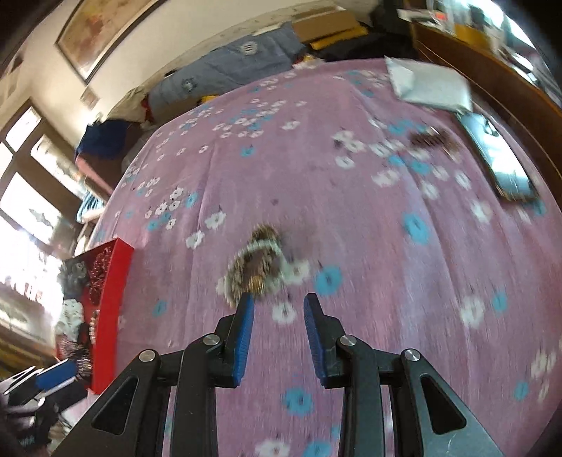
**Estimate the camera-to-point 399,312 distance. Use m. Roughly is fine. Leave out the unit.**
0.13

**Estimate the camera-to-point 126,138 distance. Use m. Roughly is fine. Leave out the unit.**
1.37

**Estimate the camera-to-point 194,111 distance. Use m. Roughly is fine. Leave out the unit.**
0.51

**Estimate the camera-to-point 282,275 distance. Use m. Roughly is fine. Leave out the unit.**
0.18

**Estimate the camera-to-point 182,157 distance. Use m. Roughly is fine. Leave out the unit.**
0.37

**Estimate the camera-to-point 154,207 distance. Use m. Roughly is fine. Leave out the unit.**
0.32

